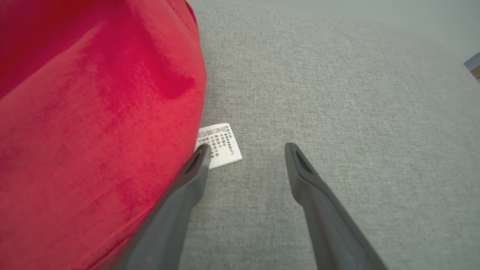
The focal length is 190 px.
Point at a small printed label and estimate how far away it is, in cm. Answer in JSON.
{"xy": [219, 144], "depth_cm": 11.1}
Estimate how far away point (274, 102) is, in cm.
13.3
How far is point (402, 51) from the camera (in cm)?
19.9
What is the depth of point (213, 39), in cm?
15.9
